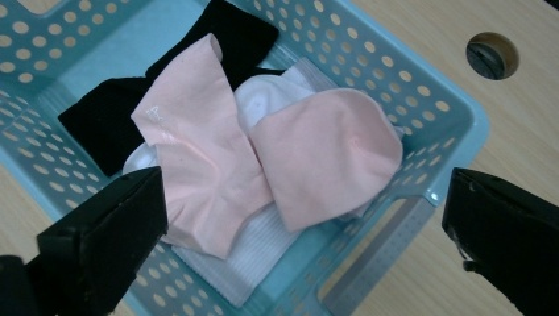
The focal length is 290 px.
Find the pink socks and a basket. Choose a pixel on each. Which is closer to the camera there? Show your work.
Pink socks: pixel (264, 152), depth ≈ 20.4 cm
Basket: pixel (455, 112), depth ≈ 17.5 cm
Depths: 17.5 < 20.4
Answer: basket
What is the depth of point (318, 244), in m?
0.225
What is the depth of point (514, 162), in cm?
24.5
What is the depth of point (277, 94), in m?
0.221
